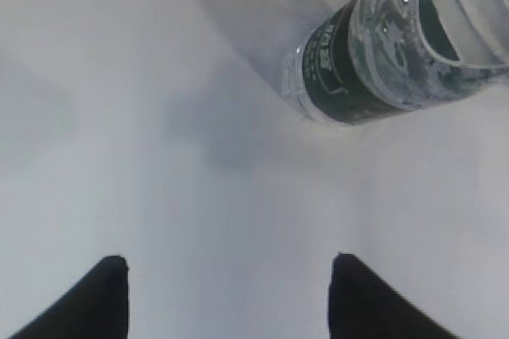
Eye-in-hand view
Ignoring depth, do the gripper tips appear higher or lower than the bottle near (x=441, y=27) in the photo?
In the photo, the gripper tips appear lower than the bottle near (x=441, y=27).

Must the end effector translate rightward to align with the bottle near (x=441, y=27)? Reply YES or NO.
YES

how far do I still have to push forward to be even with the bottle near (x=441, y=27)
That'd be 0.066 m.

